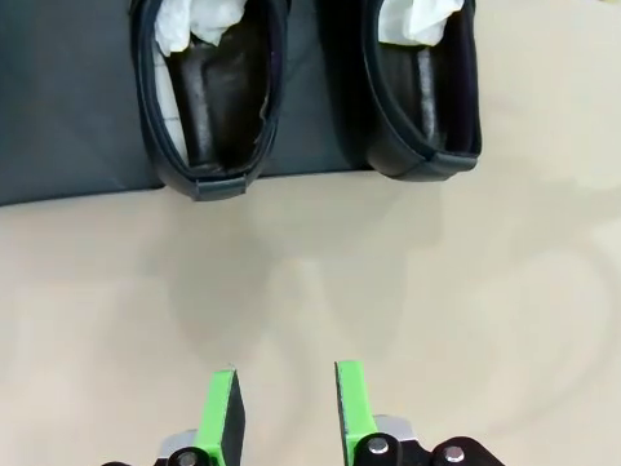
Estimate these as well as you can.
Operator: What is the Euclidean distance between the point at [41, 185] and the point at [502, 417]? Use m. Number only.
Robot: 0.462
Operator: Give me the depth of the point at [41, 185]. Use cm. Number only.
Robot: 27.9
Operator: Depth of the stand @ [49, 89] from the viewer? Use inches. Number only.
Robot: 10.4
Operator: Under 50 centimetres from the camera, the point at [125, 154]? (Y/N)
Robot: Y
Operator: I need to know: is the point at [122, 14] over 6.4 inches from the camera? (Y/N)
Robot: Y
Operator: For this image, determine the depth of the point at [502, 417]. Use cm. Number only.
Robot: 42.6
